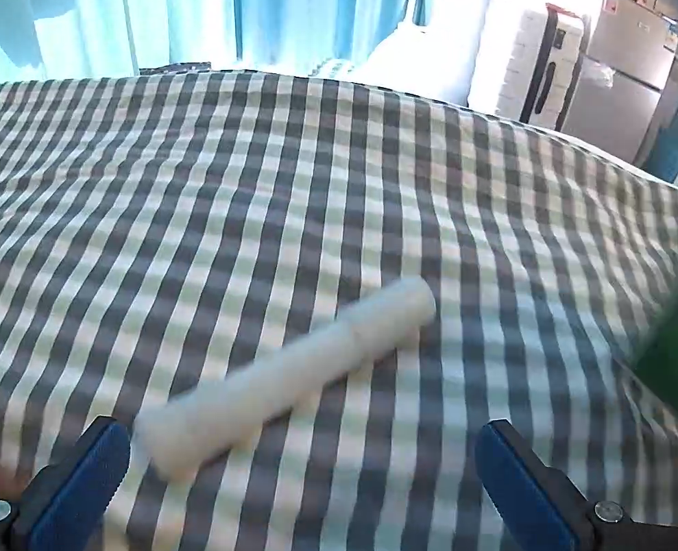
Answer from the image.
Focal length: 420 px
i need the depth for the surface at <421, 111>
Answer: Approximately 23.9 centimeters.
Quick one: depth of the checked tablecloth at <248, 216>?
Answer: Approximately 19.7 centimeters.
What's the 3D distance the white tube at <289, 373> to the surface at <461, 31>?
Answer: Approximately 180.2 centimeters.
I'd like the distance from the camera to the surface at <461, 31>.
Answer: Approximately 150.4 centimeters.
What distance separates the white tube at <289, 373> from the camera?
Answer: Approximately 15.0 centimeters.
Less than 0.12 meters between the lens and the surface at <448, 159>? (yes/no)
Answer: No.
